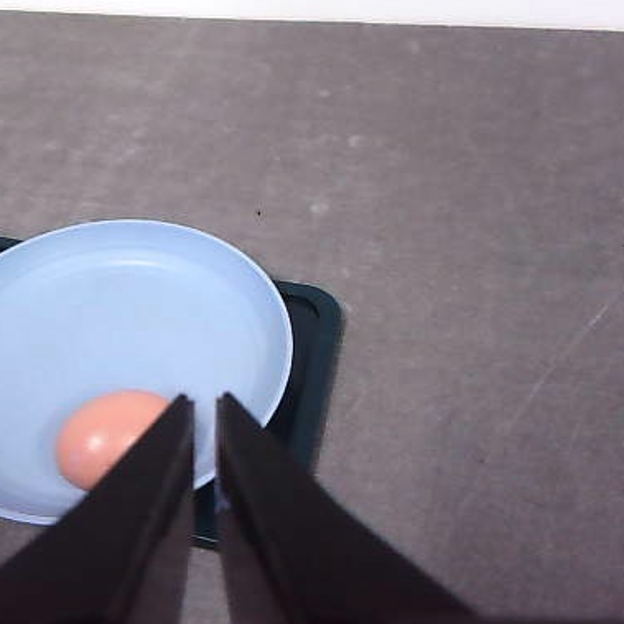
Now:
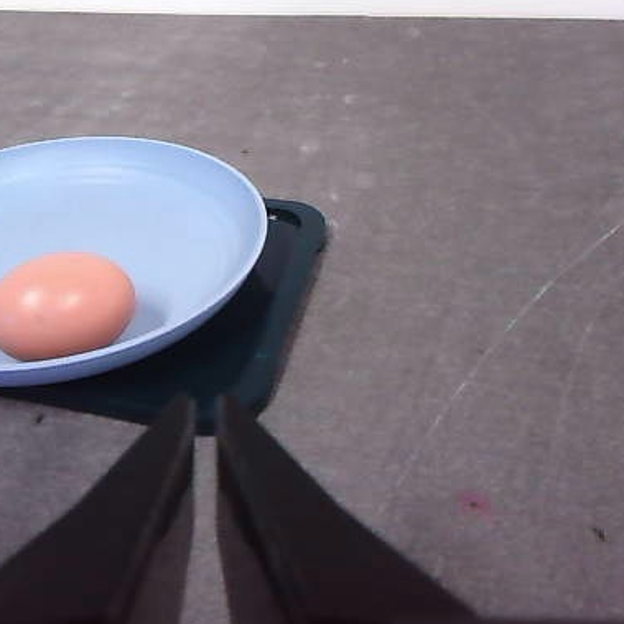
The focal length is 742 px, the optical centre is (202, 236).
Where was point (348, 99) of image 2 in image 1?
[353, 142]
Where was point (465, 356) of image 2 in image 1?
[469, 466]
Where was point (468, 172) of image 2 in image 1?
[469, 240]
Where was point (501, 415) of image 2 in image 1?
[500, 532]
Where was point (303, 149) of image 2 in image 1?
[314, 209]
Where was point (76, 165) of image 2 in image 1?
[106, 249]
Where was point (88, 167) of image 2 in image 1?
[117, 250]
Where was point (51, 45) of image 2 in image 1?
[56, 62]
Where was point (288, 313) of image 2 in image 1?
[315, 424]
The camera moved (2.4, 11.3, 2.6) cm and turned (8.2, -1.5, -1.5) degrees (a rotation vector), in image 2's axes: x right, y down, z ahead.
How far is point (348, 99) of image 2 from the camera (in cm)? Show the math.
In image 1: (353, 142)
Lens distortion: small
With the camera's turn undone = (353, 142) rotated by (-8.2, 1.5, 1.5) degrees = (373, 253)
Disparity in y = 253 - 99 = 154 px
Pixels from centre = 253 - 236 = 17 px
Depth = (focal length * move down - pixels from centre * move ahead) / disparity = (742 * 11.3 - 17 * 2.6) / 154 = (8384.6 - 44.2) / 154 = 8340.4 / 154 = 54.2 cm
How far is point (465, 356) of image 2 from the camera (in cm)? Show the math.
In image 1: (469, 466)
Lens distortion: small
With the camera's turn undone = (469, 466) rotated by (-8.2, 1.5, 1.5) degrees = (500, 600)
Disparity in y = 600 - 356 = 244 px
Pixels from centre = 600 - 236 = 364 px
Depth = (focal length * move down - pixels from centre * move ahead) / disparity = (742 * 11.3 - 364 * 2.6) / 244 = (8384.6 - 946.4) / 244 = 7438.2 / 244 = 30.5 cm
